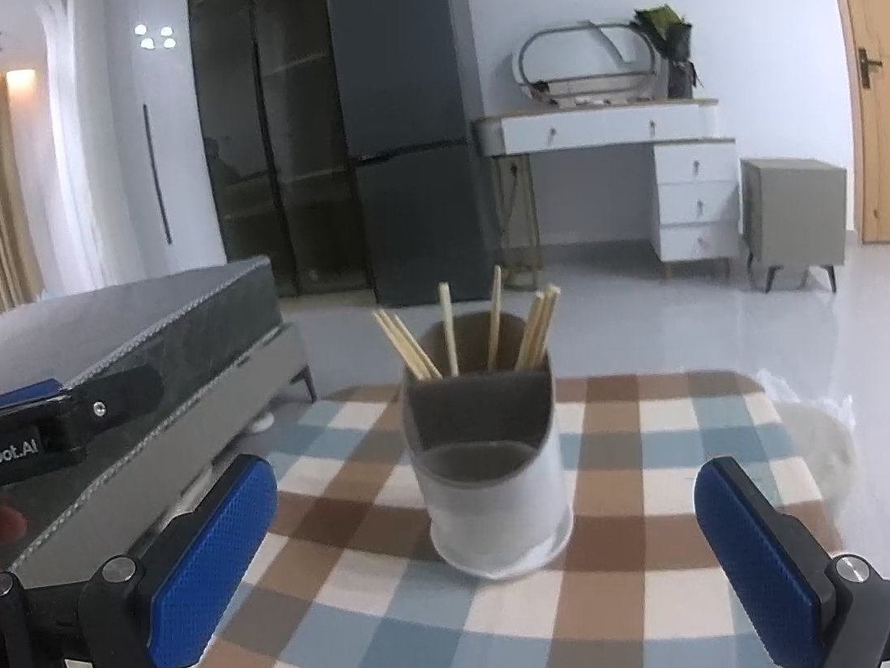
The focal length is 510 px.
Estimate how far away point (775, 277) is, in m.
1.86
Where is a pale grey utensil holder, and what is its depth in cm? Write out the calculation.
Pixel: (482, 437)
Opposite edges: (410, 456), (559, 436)
Size in the image = √((559 - 410)² + (456 - 436)²) = 150 px
Physical size ≈ 10.2 cm
Depth = focal length × physical size / size in the image = 510 × 10.2 / 150 = 34.7 cm
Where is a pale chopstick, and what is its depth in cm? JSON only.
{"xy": [450, 345], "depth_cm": 38.3}
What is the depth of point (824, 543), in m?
0.30
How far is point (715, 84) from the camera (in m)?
2.02
